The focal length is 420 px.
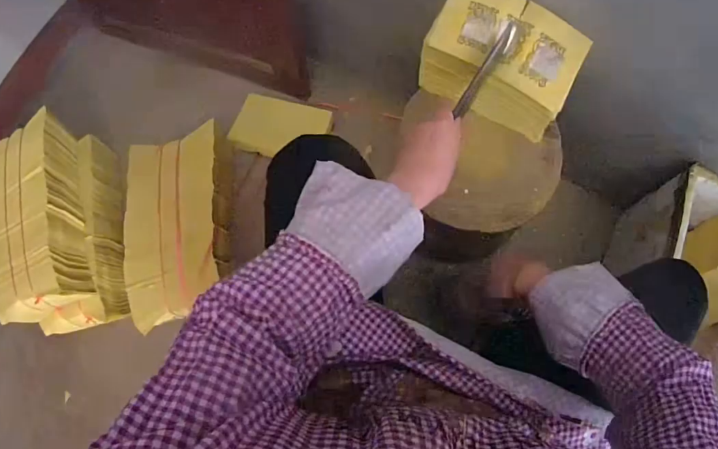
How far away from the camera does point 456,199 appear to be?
593 millimetres

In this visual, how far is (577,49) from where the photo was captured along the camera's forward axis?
49.2 centimetres

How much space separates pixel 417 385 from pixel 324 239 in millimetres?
184

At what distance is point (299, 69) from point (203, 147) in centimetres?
27.1

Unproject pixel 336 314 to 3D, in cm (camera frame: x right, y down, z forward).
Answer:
(-2.0, 8.0, 36.8)

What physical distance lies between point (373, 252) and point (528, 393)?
0.253 meters

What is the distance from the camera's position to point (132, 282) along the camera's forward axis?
30.45 inches

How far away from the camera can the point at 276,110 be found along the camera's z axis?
94.6cm

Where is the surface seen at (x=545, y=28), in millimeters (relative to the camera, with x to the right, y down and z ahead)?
(264, -267, 500)

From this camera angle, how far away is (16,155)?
0.712m

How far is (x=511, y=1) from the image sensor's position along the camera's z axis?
50.5cm

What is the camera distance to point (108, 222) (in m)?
0.869

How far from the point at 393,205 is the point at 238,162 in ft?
2.177

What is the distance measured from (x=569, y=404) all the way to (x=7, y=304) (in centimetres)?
99.5

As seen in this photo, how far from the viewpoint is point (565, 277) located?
42.9 cm

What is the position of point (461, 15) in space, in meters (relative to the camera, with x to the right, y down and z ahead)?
(0.144, -0.287, 0.519)

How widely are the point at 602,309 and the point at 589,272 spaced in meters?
0.056

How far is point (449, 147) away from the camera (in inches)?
17.83
